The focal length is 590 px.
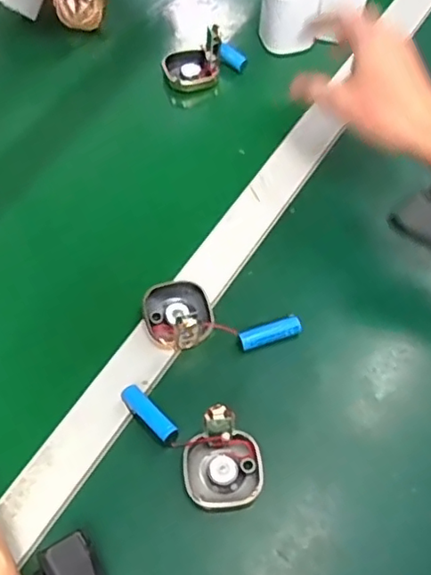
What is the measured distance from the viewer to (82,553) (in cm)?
34.8

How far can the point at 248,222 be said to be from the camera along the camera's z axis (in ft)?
1.771

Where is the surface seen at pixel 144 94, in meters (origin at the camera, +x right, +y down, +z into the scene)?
(-0.078, -0.208, 0.666)

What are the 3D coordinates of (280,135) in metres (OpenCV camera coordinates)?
(0.063, -0.148, 0.607)

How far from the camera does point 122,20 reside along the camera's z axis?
0.722 m

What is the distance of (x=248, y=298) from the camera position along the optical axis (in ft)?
1.659

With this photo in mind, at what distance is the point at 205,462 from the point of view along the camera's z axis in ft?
1.361

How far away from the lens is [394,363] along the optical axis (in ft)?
1.611

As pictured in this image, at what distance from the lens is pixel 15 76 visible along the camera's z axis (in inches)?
27.01

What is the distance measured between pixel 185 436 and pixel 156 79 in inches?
16.23

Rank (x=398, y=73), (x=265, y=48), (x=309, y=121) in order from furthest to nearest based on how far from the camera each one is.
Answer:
(x=265, y=48)
(x=309, y=121)
(x=398, y=73)

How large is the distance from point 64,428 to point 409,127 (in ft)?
1.099

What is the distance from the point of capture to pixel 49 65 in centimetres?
69.7

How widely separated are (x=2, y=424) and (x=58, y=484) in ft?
0.320

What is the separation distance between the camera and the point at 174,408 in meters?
0.459

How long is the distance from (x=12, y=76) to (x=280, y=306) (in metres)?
0.421

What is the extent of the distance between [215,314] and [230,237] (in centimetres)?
8.1

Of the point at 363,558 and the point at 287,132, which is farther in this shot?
the point at 287,132

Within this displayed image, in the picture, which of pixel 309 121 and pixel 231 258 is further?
pixel 309 121

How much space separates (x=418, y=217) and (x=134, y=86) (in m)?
0.375

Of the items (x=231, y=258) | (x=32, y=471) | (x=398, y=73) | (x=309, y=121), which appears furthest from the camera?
(x=309, y=121)

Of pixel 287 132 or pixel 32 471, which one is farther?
pixel 287 132

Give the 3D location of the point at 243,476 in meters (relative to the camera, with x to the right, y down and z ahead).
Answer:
(0.020, 0.133, 0.409)
